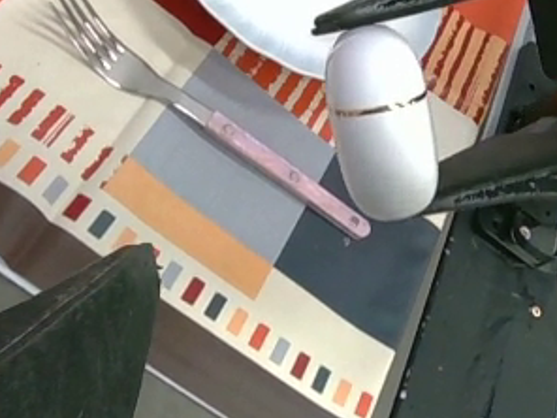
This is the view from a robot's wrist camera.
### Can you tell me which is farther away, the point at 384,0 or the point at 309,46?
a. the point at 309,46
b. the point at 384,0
a. the point at 309,46

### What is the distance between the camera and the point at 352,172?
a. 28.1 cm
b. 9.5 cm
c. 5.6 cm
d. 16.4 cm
d. 16.4 cm

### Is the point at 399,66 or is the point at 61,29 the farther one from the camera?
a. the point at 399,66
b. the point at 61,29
b. the point at 61,29

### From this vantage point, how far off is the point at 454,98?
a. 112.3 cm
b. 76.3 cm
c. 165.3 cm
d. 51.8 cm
d. 51.8 cm

